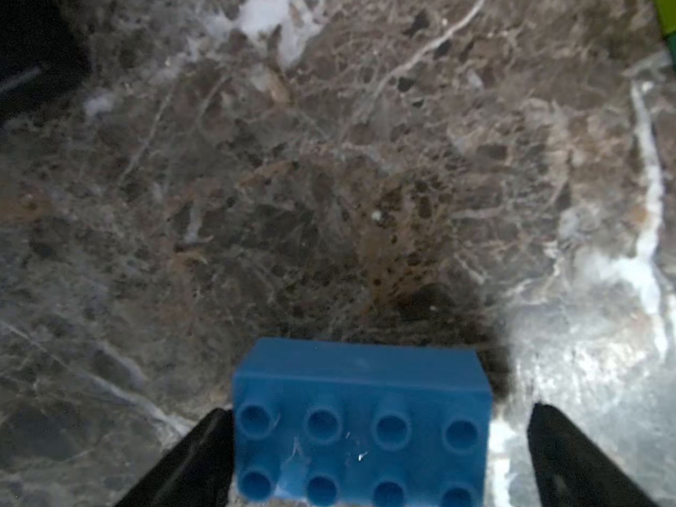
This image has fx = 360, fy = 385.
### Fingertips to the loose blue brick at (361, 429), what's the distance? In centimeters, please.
Approx. 1.2 cm.

